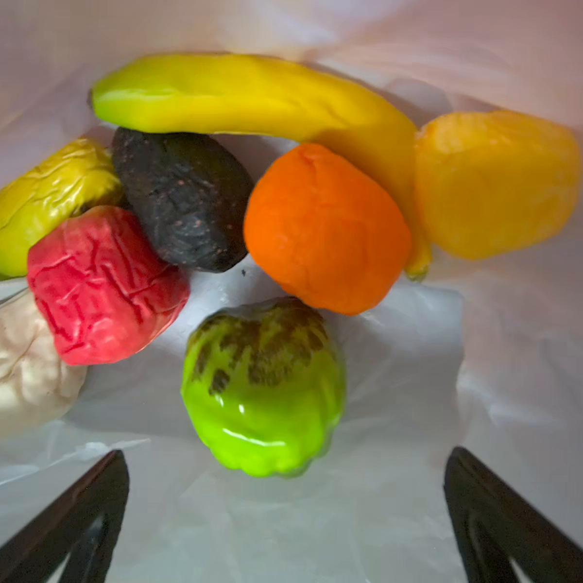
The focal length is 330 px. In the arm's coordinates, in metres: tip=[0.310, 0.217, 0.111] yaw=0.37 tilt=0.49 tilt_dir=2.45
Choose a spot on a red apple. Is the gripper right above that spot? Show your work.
Red apple: at (106, 285)
Where the gripper would land: (320, 367)
Gap right in the image ≈ -0.099 m
Gap up in the image ≈ 0.046 m
Image right, in the arm's axes = (cos(yaw), sin(yaw)) = (cos(0.37), sin(0.37)) = (0.932, 0.362)
Image up, in the arm's axes = (-sin(yaw), cos(yaw)) = (-0.362, 0.932)
Move = gap right * image right + gap up * image up = -0.099 * (0.932, 0.362) + 0.046 * (-0.362, 0.932) = (-0.109, 0.007) m
Target = tip + move = (0.310, 0.217) + (-0.109, 0.007) = (0.201, 0.224) m
Distance to move = sqrt((-0.109)^2 + 0.007^2) = 0.109 m
Lined up (within 0.02 m)? 0.109 >= 0.02, so no
